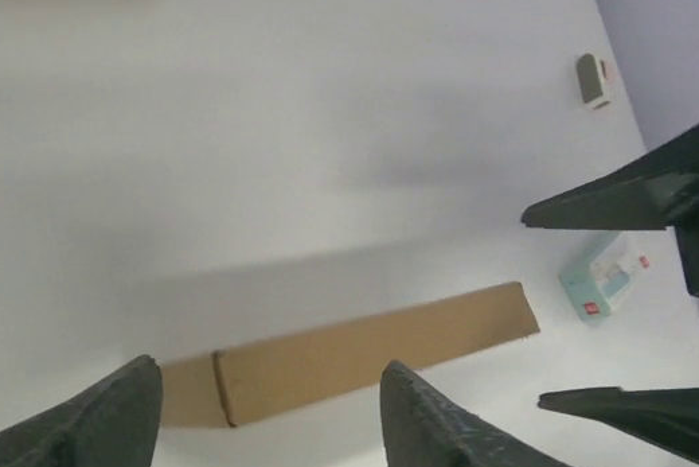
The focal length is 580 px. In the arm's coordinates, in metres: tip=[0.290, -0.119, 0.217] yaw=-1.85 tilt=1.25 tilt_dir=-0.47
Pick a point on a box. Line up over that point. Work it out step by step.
Box: pixel (233, 386)
Where the gripper would land: (90, 426)
Error right in the image ≈ 0.027 m
Error up in the image ≈ 0.008 m
Image right, in the arm's axes = (cos(yaw), sin(yaw)) = (cos(-1.85), sin(-1.85)) = (-0.276, -0.961)
Image up, in the arm's axes = (-sin(yaw), cos(yaw)) = (0.961, -0.276)
Move = error right · image right + error up · image up = 0.027 · (-0.276, -0.961) + 0.008 · (0.961, -0.276) = (0.000, -0.028) m
New position = tip + move = (0.290, -0.119) + (0.000, -0.028) = (0.290, -0.147) m
Length of the move = √(0.000² + (-0.028)²) = 0.028 m
Lined up before the move (within 0.02 m)? 0.028 ≥ 0.02, so no
